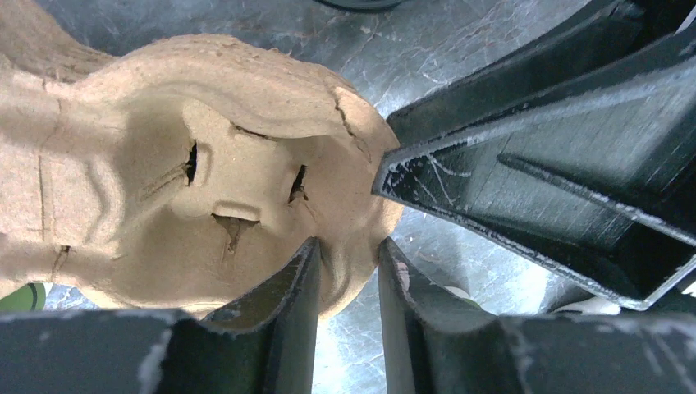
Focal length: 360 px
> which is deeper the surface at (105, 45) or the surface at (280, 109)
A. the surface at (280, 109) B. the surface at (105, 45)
B. the surface at (105, 45)
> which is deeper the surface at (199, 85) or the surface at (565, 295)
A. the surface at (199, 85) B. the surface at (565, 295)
B. the surface at (565, 295)
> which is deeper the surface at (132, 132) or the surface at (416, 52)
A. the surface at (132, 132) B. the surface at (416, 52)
B. the surface at (416, 52)
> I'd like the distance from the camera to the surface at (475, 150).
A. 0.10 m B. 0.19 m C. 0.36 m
A. 0.10 m
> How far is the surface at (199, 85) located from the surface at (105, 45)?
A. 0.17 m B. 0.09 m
B. 0.09 m
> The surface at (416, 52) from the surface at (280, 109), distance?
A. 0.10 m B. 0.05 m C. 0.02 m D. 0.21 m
A. 0.10 m
